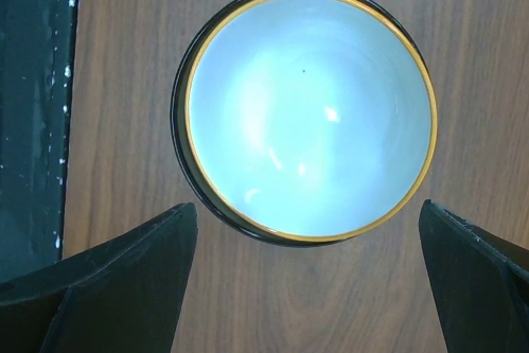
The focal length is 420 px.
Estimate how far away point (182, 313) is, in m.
0.292
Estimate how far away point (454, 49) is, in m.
0.263
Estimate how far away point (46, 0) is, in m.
0.249
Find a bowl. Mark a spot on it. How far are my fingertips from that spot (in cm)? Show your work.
Where the fingertips would meet: at (306, 211), depth ≈ 14.9 cm
Bowl: at (315, 171), depth ≈ 19.8 cm
Forward = object depth - fingertip depth = 19.8 - 14.9 = 4.9 cm
Right of the fingertips ≈ 0.4 cm
Down from the fingertips ≈ -1.3 cm
Straight-line distance = sqrt(forward^2 + right^2 + down^2) = sqrt(4.9^2 + 0.4^2 + (-1.3)^2) = 5.1 cm
